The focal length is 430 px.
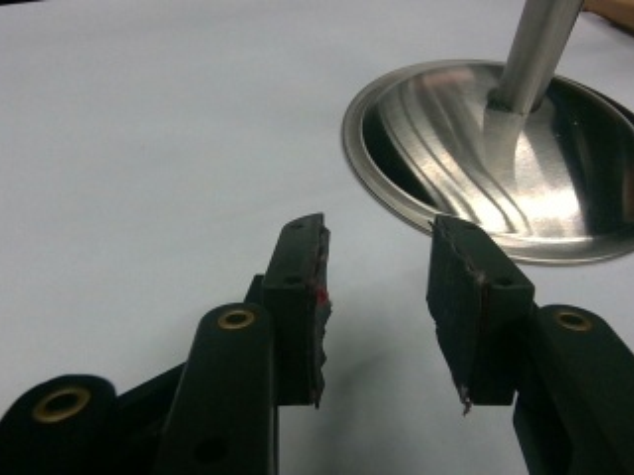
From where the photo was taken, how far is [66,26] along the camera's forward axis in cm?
28.0

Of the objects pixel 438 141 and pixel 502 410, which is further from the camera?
pixel 438 141

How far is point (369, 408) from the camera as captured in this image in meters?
0.12

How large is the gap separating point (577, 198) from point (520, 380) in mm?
120

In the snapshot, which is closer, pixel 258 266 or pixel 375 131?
pixel 258 266

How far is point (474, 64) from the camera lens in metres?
0.23

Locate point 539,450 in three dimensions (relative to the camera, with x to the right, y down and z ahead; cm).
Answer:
(3.3, 3.2, 6.2)

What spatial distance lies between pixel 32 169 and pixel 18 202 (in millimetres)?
21

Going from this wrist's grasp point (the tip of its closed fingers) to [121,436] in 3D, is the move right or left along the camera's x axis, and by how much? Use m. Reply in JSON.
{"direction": "left", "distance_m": 0.043}

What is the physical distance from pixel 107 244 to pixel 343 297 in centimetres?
8.7

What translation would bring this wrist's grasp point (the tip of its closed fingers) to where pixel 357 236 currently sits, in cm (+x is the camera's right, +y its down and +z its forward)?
(-0.1, -0.3, 4.7)

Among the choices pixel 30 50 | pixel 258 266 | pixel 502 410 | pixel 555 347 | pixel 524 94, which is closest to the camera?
pixel 555 347

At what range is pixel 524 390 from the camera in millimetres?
69

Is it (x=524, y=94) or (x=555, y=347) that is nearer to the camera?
(x=555, y=347)

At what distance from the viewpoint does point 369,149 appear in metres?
0.18

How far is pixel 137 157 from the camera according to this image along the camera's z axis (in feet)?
0.63

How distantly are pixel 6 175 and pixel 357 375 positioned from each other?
16.7 cm

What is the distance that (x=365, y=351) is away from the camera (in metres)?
0.13

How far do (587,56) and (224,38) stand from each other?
0.22 meters

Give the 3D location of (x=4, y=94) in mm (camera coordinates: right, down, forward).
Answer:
(-159, -73, 227)

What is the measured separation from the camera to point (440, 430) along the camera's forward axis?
112 millimetres

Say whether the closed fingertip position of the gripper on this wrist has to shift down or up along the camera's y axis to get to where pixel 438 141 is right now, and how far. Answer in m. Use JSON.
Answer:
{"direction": "up", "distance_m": 0.044}

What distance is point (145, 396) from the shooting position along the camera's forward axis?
6.5 centimetres

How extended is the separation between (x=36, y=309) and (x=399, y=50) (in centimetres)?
22.6

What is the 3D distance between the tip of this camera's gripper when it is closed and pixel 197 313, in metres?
0.06

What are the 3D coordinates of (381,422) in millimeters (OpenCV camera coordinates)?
(17, 49, 114)

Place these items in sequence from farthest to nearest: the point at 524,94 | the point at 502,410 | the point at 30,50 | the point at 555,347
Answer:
the point at 30,50 → the point at 524,94 → the point at 502,410 → the point at 555,347
